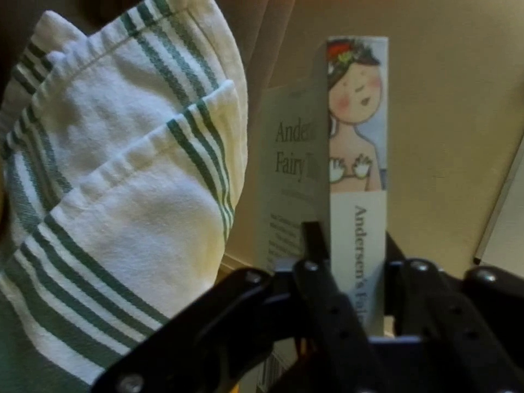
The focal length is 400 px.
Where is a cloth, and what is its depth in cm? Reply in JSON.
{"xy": [120, 124], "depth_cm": 23.8}
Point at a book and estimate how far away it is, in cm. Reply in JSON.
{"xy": [337, 123], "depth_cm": 13.1}
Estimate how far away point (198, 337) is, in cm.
9.4
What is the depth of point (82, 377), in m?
0.25
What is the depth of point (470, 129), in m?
1.17
